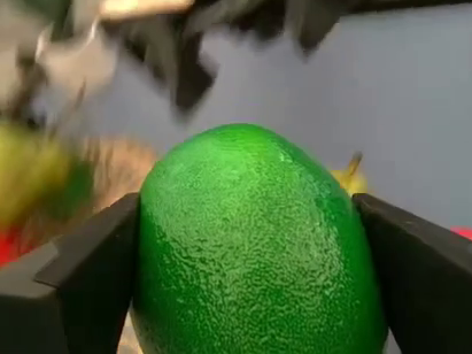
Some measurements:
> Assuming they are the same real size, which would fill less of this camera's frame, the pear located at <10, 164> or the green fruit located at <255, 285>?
The pear
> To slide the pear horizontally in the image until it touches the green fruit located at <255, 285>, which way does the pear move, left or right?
Right
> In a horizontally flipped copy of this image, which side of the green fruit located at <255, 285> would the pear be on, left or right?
Right
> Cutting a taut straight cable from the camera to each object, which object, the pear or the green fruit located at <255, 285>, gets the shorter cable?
The green fruit
